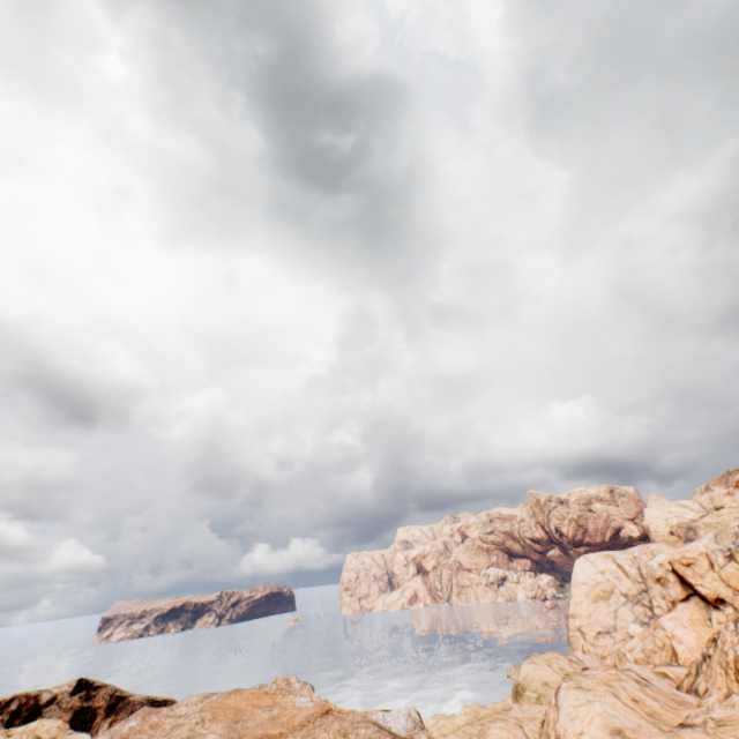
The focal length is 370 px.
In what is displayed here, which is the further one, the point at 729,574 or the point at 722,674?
the point at 729,574

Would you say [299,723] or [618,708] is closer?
[618,708]

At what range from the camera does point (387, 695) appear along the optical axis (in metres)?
70.1

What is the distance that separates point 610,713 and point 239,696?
34.8m

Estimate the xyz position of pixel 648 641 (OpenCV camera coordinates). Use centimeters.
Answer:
(4700, 4584, 6228)

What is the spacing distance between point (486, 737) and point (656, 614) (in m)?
53.4

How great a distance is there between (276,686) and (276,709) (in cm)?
2634

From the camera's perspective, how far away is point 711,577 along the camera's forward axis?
60438 millimetres

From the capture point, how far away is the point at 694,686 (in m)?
32.1

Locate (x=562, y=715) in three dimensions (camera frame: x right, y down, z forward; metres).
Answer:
(13.82, 24.71, 26.41)

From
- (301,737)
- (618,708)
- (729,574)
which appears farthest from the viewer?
(729,574)

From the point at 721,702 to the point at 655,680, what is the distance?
11619mm

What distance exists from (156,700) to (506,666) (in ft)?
233

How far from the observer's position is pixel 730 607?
189 ft

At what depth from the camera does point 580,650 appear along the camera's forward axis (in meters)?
73.9

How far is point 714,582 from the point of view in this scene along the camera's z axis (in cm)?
5997

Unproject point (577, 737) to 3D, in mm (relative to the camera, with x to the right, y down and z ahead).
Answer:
(13740, 24245, 24359)

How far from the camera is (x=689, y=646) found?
58000 mm

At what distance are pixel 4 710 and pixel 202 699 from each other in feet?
103

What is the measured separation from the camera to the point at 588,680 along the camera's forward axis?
93.1 ft

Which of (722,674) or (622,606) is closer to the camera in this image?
(722,674)

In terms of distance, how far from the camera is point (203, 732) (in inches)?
1291

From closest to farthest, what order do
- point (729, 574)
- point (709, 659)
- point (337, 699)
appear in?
point (709, 659), point (729, 574), point (337, 699)
